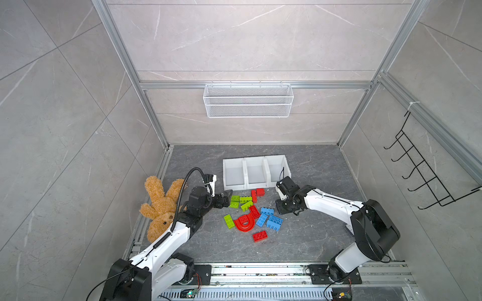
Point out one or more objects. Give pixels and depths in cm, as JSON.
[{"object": "red lego brick", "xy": [261, 235], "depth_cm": 83.5}, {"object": "red lego arch piece", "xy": [245, 224], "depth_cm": 88.7}, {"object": "green lego brick", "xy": [236, 198], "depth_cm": 97.5}, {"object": "green lego brick lone", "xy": [229, 221], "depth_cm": 87.6}, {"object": "green lego brick", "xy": [234, 205], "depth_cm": 94.5}, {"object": "red lego brick square", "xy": [260, 192], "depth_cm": 98.1}]
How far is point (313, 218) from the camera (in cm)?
91.1
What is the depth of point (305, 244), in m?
0.830
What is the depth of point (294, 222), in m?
0.896
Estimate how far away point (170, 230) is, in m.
0.538
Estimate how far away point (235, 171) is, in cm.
109.9
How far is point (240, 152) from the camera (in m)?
1.191
